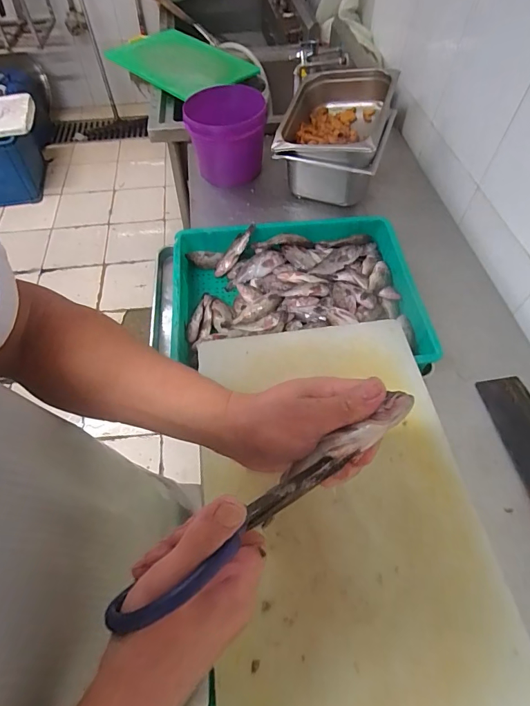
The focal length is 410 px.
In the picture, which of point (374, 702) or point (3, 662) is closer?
point (3, 662)

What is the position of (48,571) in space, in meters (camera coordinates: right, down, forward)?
(-0.154, 0.151, 0.305)

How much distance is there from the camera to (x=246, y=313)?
88.1 cm

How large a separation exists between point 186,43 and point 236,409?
1.766 metres

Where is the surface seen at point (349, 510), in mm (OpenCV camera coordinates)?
(122, 224, 639)

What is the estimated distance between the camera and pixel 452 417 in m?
0.841

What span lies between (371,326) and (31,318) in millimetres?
576

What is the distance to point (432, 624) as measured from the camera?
1.822 feet

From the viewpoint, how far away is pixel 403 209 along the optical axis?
1075mm

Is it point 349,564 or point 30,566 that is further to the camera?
point 349,564

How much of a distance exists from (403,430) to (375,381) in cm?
39.3

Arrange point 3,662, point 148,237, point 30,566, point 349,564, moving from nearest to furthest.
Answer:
1. point 3,662
2. point 30,566
3. point 349,564
4. point 148,237

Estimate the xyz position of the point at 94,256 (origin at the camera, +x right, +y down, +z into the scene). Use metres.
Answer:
(-0.892, -0.514, 2.059)

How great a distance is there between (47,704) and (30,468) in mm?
158

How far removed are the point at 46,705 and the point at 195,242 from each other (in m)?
0.835

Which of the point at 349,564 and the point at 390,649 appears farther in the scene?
the point at 349,564

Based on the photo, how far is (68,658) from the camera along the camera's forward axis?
324mm

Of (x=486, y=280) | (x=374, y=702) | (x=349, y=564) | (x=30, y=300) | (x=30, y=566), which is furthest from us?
(x=486, y=280)

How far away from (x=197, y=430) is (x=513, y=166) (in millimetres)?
998

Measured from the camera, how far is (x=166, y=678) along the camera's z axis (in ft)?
0.870

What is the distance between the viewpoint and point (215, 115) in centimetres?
103.6

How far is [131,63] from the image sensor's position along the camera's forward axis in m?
1.424

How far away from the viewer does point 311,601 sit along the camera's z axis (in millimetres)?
580
